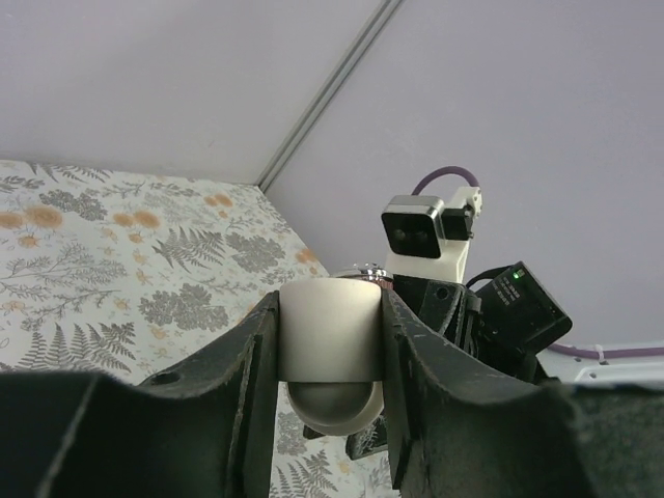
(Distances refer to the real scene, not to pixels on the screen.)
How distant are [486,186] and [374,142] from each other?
26.0cm

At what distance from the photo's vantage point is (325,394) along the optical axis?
0.404 feet

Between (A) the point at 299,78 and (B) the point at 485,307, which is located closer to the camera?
(B) the point at 485,307

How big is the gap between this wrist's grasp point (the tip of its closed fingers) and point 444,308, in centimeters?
12.9

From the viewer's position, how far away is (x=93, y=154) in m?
0.655

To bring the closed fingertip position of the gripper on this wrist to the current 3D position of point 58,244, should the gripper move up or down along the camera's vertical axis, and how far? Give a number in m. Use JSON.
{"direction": "up", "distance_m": 0.027}

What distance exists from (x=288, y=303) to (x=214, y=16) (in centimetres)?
63.9

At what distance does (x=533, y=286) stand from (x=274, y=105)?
2.302 feet

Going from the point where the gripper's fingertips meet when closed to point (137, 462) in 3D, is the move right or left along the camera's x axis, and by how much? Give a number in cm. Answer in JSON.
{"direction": "left", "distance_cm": 2.0}

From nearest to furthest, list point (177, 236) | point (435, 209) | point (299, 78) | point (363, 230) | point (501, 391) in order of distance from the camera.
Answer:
point (501, 391) < point (435, 209) < point (177, 236) < point (299, 78) < point (363, 230)

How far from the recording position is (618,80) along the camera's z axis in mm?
673

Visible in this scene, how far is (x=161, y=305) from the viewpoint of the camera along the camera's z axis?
0.552m

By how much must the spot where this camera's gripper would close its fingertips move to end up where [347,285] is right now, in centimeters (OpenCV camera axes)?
(0.5, -0.8, -2.0)

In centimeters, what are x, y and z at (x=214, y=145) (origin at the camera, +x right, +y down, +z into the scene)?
(-25.4, -21.4, 83.0)

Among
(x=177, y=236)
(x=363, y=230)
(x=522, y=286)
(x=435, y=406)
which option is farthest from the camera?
(x=363, y=230)

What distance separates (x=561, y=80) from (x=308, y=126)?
0.528 m

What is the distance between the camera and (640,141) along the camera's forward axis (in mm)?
665

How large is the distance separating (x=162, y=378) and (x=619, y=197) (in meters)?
0.803

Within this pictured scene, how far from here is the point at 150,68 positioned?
614mm

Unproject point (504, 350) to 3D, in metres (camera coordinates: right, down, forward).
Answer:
(0.128, 0.077, 0.312)

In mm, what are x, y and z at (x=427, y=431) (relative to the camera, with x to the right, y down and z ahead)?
(16, 32, 71)

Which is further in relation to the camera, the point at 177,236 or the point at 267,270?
the point at 267,270

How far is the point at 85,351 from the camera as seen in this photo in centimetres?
44.0

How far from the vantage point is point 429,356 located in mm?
88

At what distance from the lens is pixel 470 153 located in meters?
0.799

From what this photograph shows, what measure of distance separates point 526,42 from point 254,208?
630 mm

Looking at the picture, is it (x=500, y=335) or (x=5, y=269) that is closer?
(x=500, y=335)
